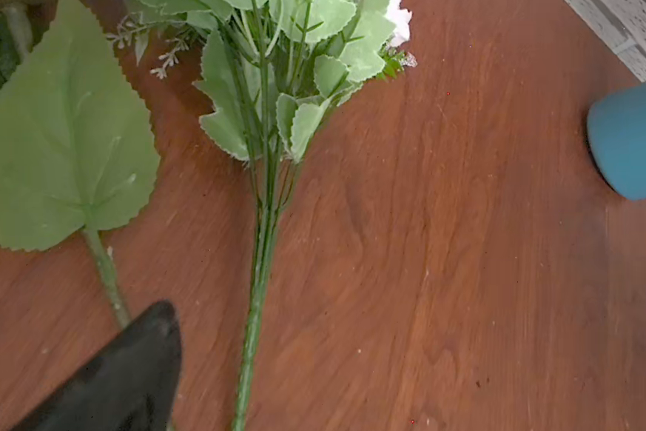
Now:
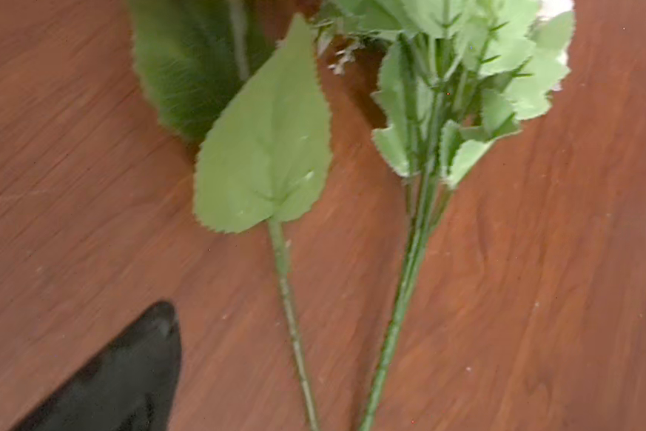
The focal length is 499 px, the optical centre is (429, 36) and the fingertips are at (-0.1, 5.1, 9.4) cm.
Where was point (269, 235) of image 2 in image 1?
[89, 248]
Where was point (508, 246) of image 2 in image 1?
[387, 221]
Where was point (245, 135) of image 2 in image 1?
[31, 135]
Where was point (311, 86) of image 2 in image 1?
[119, 83]
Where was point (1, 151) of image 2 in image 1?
out of view
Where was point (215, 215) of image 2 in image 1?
[8, 230]
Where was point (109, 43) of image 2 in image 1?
out of view
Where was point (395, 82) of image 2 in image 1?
[222, 71]
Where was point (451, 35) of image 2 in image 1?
[262, 4]
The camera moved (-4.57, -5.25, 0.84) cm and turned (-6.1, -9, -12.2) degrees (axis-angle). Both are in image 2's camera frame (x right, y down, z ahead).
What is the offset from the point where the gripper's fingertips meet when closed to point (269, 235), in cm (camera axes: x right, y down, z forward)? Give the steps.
Match in image 1: (89, 248)
Lens distortion: small
With the camera's turn undone = (89, 248) rotated by (6.1, 9, 12.2) degrees = (175, 113)
Disparity in y = 113 - 235 = -122 px
Pixels from centre = 113 - 36 = 77 px
Depth = (focal length * move down - pixels from centre * move ahead) / disparity = (499 * (-5.25) - 77 * 0.84) / (-122) = (-2619.75 - 64.68) / (-122) = -2684.43 / (-122) = 22.0 cm
Right of the camera ≈ -7.0 cm
Down from the camera ≈ 8.2 cm
From the fingertips = (right, down, depth) - fingertips = (-7.0, 8.2, 22.0) - (-0.1, 5.1, 9.4) = (-6.9, 3.1, 12.6) cm
Would closing now pinch that exact spot? no
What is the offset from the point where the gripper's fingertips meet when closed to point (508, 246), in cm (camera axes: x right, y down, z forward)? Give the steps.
Match in image 1: (387, 221)
Lens distortion: small
With the camera's turn undone = (387, 221) rotated by (6.1, 9, 12.2) degrees = (434, 158)
Disparity in y = 158 - 246 = -88 px
Pixels from centre = 158 - 36 = 122 px
Depth = (focal length * move down - pixels from centre * move ahead) / disparity = (499 * (-5.25) - 122 * 0.84) / (-88) = (-2619.75 - 102.48) / (-88) = -2722.23 / (-88) = 30.9 cm
Right of the camera ≈ 4.9 cm
Down from the camera ≈ 12.1 cm
From the fingertips = (right, down, depth) - fingertips = (4.9, 12.1, 30.9) - (-0.1, 5.1, 9.4) = (5.0, 7.0, 21.5) cm
Would closing now pinch that exact spot? no
